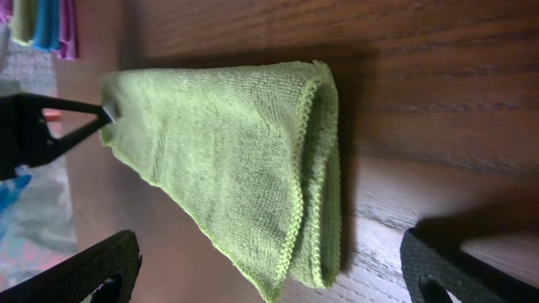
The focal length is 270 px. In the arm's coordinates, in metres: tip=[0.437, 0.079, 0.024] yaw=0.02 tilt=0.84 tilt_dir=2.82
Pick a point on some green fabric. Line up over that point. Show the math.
Green fabric: at (223, 131)
Spot straight below the gripper: (309, 229)
Error right in the image ≈ -0.063 m
Error up in the image ≈ 0.034 m
Image right, in the arm's axes = (cos(yaw), sin(yaw)) = (cos(0.02), sin(0.02)) = (1.000, 0.020)
Image up, in the arm's axes = (-sin(yaw), cos(yaw)) = (-0.020, 1.000)
Move = error right × image right + error up × image up = -0.063 × (1.000, 0.020) + 0.034 × (-0.020, 1.000) = (-0.064, 0.033) m
Goal = tip + move = (0.437, 0.079) + (-0.064, 0.033) = (0.373, 0.112) m
Length of the move = √((-0.064)² + 0.033²) = 0.072 m
Already lined up (within 0.02 m)? 0.072 ≥ 0.02, so no
